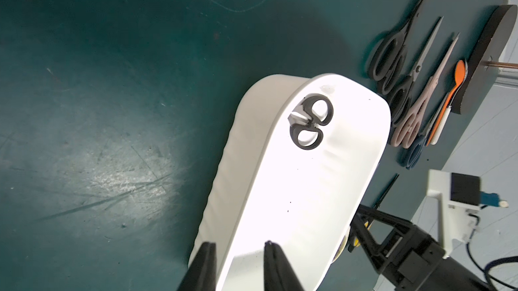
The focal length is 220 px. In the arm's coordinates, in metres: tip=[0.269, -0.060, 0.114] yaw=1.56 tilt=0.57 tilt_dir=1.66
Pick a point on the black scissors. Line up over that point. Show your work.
Black scissors: at (387, 63)
Going straight down, the gripper lands at: (171, 151)
Gap right in the image: about 0.275 m
Gap up in the image: about 0.045 m
Image right, in the arm's axes = (cos(yaw), sin(yaw)) = (cos(1.56), sin(1.56)) = (0.011, 1.000)
Image up, in the arm's axes = (-sin(yaw), cos(yaw)) = (-1.000, 0.011)
Move = gap right * image right + gap up * image up = 0.275 * (0.011, 1.000) + 0.045 * (-1.000, 0.011) = (-0.042, 0.275) m
New position = tip + move = (0.269, -0.060) + (-0.042, 0.275) = (0.227, 0.215) m
Length of the move = sqrt((-0.042)^2 + 0.275^2) = 0.278 m
Lined up before the move (within 0.02 m)? 0.278 >= 0.02, so no
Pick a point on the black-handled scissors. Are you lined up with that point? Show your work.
Black-handled scissors: at (398, 99)
Going straight down, the gripper lands at: (171, 151)
Gap right in the image: about 0.341 m
Gap up in the image: about -0.010 m, ignoring height (the point only appears above the landing spot because of the viewpoint)
Image right, in the arm's axes = (cos(yaw), sin(yaw)) = (cos(1.56), sin(1.56)) = (0.011, 1.000)
Image up, in the arm's axes = (-sin(yaw), cos(yaw)) = (-1.000, 0.011)
Move = gap right * image right + gap up * image up = 0.341 * (0.011, 1.000) + (-0.010) * (-1.000, 0.011) = (0.014, 0.341) m
New position = tip + move = (0.269, -0.060) + (0.014, 0.341) = (0.283, 0.281) m
Length of the move = sqrt(0.014^2 + 0.341^2) = 0.341 m
Lined up (within 0.02 m)? 0.341 >= 0.02, so no
